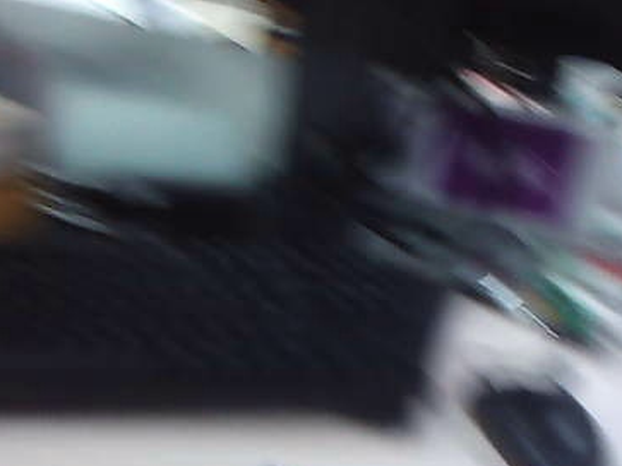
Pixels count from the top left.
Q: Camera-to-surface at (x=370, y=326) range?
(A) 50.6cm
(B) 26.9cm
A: A
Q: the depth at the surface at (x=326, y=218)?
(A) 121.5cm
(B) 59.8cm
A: B
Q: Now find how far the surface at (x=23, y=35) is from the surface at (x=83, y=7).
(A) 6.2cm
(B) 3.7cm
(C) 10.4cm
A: A
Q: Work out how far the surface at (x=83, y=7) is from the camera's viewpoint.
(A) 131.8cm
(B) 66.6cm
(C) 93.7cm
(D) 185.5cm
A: B
